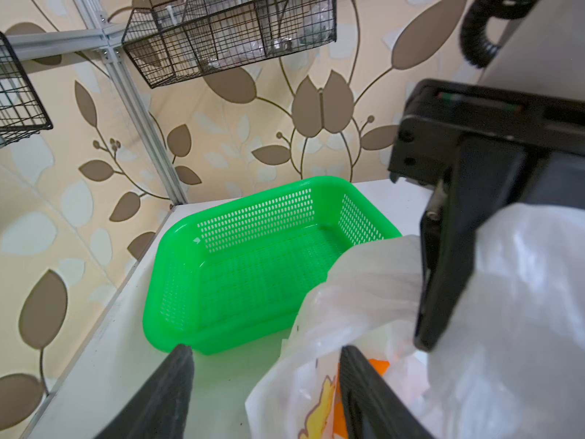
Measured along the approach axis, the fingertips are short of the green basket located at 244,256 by thirty-six centimetres.
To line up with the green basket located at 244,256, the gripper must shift left.
